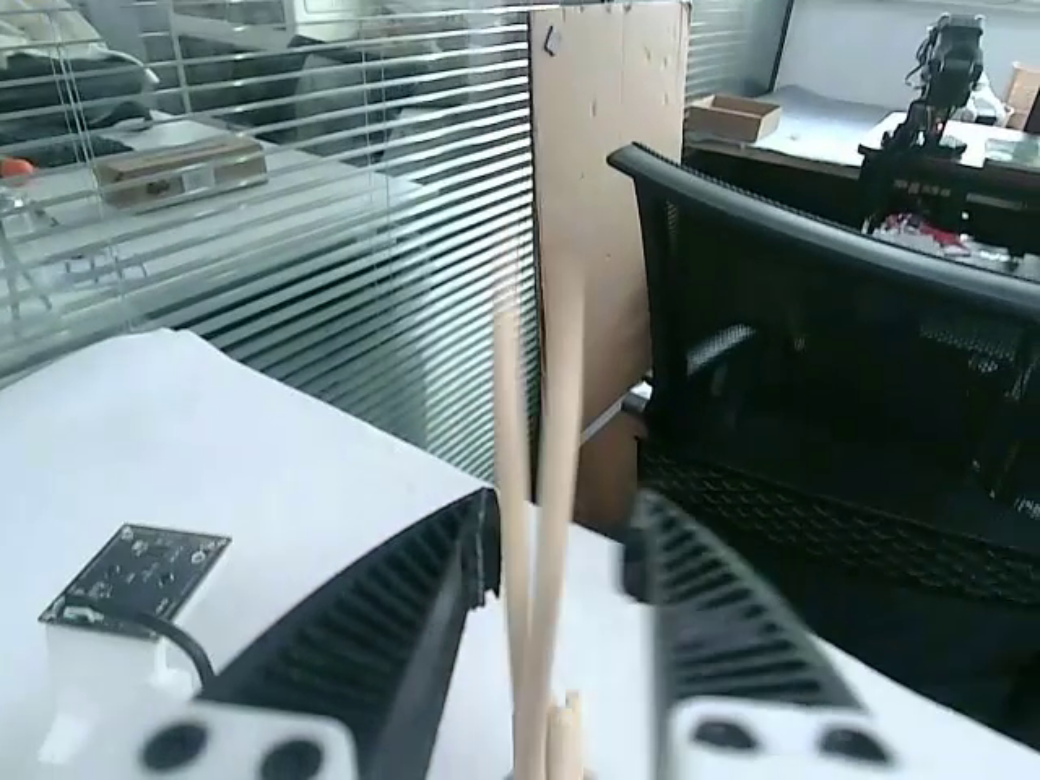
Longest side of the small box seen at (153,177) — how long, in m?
Around 0.170 m
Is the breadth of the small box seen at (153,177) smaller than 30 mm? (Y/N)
N
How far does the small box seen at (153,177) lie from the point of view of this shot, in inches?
Around 28.5 in
